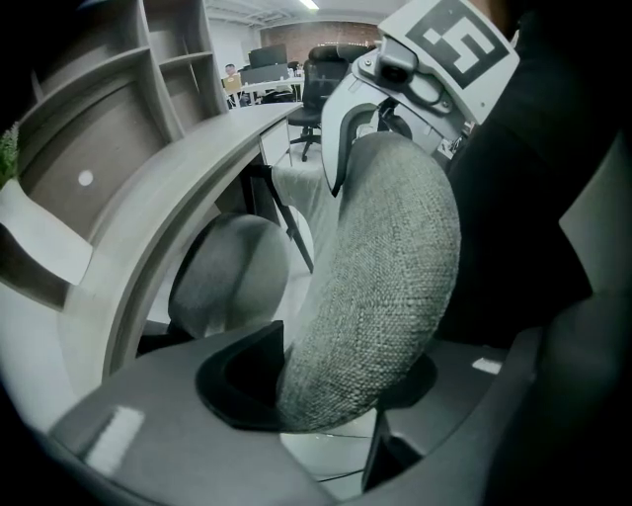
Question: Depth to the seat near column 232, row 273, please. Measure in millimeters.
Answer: 406 mm from the camera.

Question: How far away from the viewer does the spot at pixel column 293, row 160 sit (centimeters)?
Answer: 149.3 cm, roughly.

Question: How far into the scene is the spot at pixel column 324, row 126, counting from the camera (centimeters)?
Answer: Roughly 11.1 cm.

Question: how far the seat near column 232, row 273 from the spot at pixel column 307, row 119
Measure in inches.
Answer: ~59.4 in

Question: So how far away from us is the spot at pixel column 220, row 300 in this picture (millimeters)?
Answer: That's 367 mm.

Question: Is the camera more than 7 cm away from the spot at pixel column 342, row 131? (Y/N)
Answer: Y

